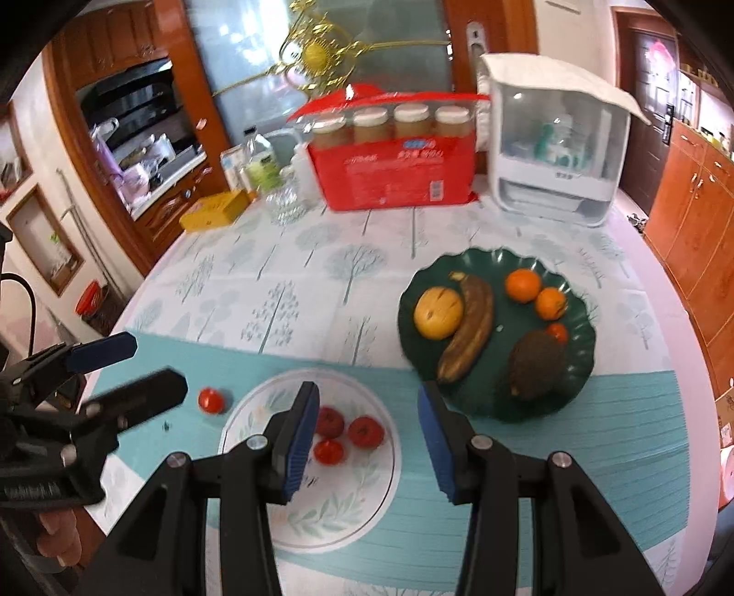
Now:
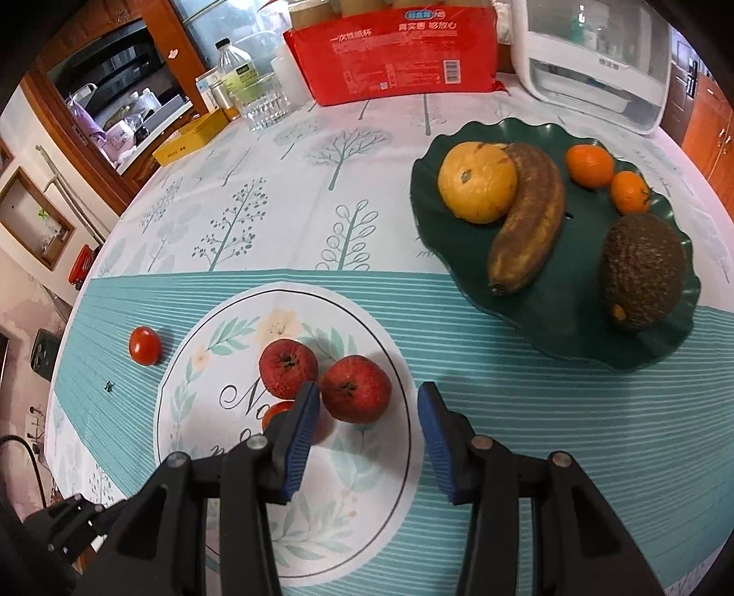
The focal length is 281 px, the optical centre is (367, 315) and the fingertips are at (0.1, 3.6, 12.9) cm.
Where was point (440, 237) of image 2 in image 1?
[412, 350]
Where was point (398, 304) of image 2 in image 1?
[390, 387]
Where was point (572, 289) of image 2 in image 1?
[492, 379]
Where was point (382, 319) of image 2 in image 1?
[381, 395]
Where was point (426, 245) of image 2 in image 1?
[405, 356]
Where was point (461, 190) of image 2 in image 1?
[426, 324]
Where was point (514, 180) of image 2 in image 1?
[460, 314]
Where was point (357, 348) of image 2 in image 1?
[366, 411]
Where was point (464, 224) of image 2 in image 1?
[428, 340]
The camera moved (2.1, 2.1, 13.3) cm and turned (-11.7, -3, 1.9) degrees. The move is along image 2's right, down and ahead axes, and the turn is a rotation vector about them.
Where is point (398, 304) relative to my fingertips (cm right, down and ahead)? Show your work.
In image 1: (390, 387)
Lens distortion: too large to triangulate
Depth: about 16.7 cm
Right of the camera = (x - centre x) * depth / focal length = (398 - 367) * 16.7 / 281 = 1.8 cm
Down from the camera = (y - centre y) * depth / focal length = (304 - 315) * 16.7 / 281 = -0.7 cm
From the fingertips = (right, down, depth) - fingertips = (1.8, -0.7, 16.7) - (0.1, 3.6, 12.9) = (1.7, -4.3, 3.8) cm
Between the fingers? no
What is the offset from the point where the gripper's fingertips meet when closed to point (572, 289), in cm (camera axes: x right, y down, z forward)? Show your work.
In image 1: (492, 379)
Lens distortion: too large to triangulate
Depth: about 13.7 cm
Right of the camera: about 12.4 cm
Down from the camera: about -1.6 cm
From the fingertips = (right, down, depth) - fingertips = (12.4, -1.6, 13.7) - (0.1, 3.6, 12.9) = (12.3, -5.2, 0.8) cm
Between the fingers? no
